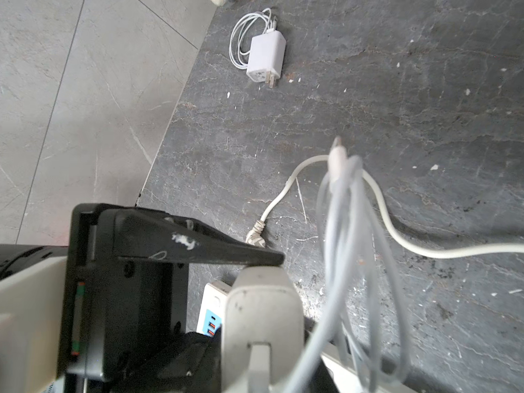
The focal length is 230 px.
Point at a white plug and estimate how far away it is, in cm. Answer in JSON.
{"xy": [268, 43], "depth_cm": 33.1}
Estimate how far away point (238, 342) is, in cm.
7.2
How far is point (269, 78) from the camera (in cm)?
34.6
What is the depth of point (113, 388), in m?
0.106
